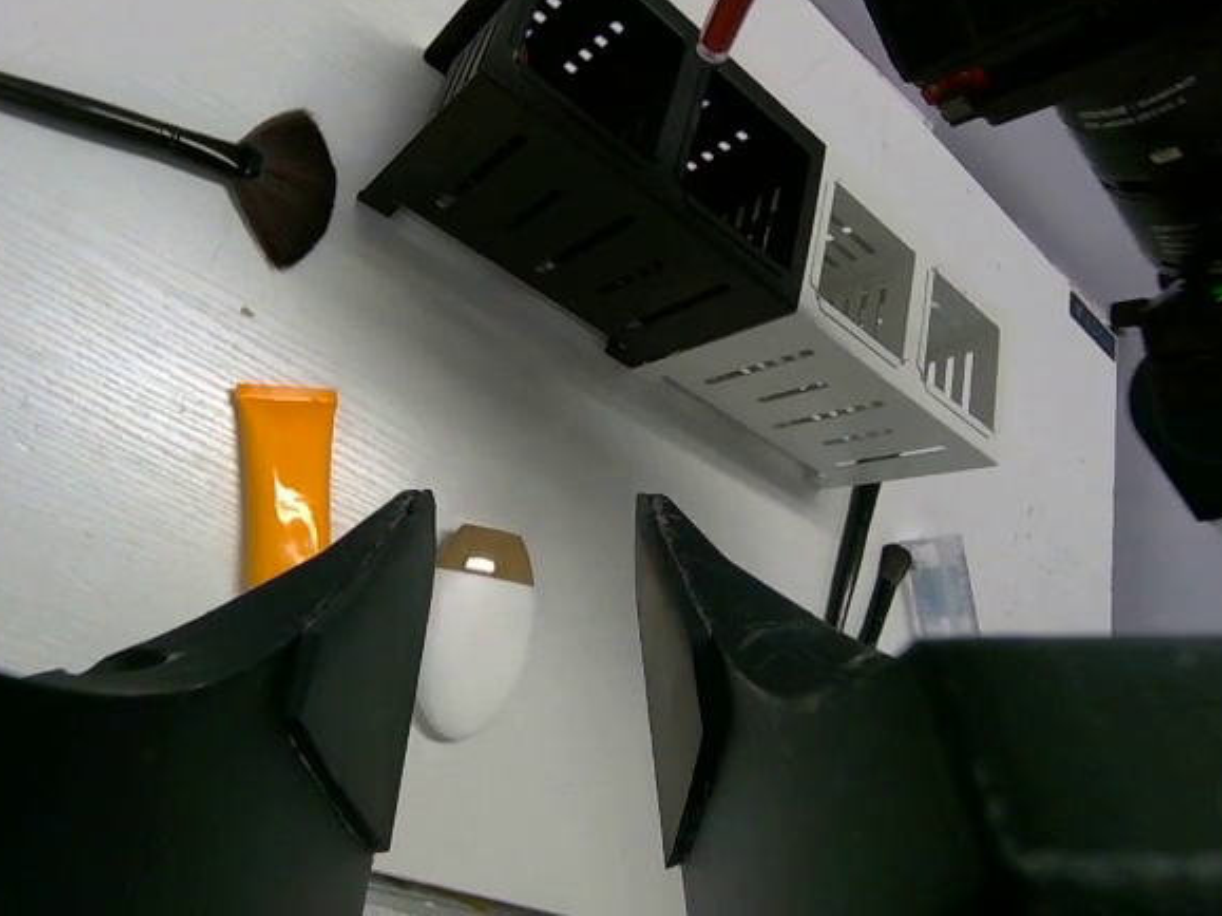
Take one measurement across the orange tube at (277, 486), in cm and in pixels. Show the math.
Actual size ≈ 3.6 cm
Endpoints: (243, 486), (328, 486)
Size in the image = 328 - 243 = 85 px
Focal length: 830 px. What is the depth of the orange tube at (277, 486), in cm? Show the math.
Depth = focal length × actual size / size in the image = 830 × 3.6 / 85 = 35.2 cm
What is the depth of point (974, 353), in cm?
52.5
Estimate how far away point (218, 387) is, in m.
0.368
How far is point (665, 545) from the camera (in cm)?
11.3
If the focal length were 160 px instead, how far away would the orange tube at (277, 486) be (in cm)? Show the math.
Depth = focal length × actual size / size in the image = 160 × 3.6 / 85 = 6.8 cm
